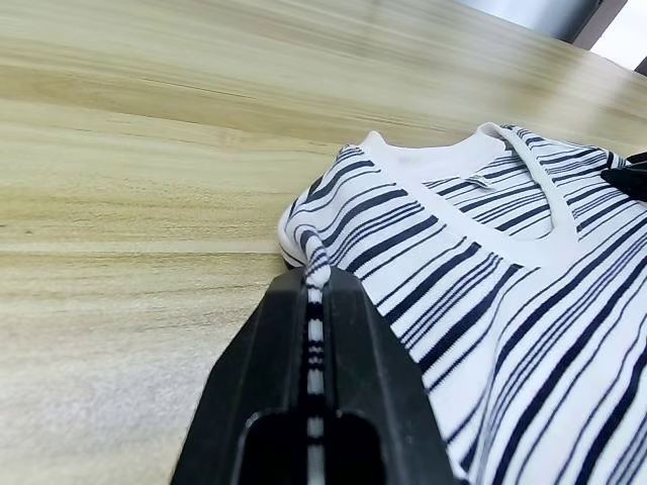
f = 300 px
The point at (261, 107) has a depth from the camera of nineteen centimetres.
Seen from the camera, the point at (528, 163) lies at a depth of nineteen centimetres.
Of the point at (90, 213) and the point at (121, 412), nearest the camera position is the point at (121, 412).
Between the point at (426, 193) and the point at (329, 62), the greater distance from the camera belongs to the point at (329, 62).
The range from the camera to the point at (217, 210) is twelve centimetres.
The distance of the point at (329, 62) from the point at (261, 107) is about eleven centimetres.
